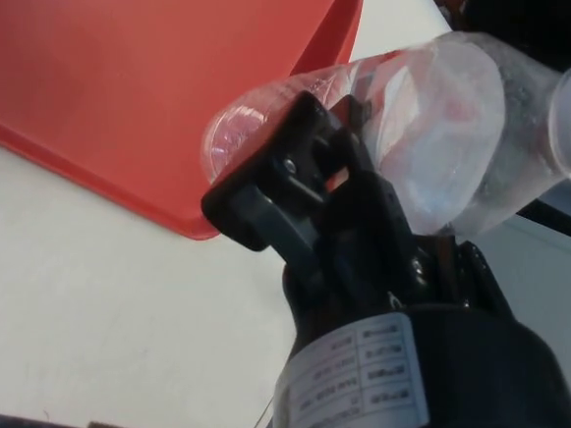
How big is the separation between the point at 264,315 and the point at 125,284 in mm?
177

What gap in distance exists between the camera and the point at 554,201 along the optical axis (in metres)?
1.256

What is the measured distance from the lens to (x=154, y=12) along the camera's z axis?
40.5 cm

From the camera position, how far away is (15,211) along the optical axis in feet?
1.290

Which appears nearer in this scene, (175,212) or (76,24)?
(76,24)

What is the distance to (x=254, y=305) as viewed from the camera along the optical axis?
59.2 centimetres

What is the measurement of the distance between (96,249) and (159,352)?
0.428ft

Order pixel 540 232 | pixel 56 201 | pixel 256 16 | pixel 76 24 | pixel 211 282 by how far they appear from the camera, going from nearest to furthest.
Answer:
1. pixel 76 24
2. pixel 56 201
3. pixel 256 16
4. pixel 211 282
5. pixel 540 232

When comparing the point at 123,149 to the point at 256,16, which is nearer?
the point at 123,149

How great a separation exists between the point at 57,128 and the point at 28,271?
0.103 meters

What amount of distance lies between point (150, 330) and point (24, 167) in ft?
0.615

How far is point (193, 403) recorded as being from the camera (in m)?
0.586

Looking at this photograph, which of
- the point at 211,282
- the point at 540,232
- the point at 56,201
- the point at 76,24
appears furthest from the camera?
the point at 540,232

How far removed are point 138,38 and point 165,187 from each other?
0.113 metres

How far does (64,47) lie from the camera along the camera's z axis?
37.4cm

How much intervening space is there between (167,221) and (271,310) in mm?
193

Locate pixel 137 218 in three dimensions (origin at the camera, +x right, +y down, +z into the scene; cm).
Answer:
(-11.4, 0.3, 45.9)

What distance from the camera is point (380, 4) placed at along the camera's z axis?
0.548 metres

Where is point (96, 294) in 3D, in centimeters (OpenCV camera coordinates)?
(-14.5, 6.2, 46.0)

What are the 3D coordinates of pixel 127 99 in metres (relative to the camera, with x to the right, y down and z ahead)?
(-0.108, -0.078, 0.415)

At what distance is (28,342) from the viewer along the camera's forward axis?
1.433ft

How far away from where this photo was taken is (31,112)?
1.233ft

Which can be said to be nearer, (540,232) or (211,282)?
(211,282)
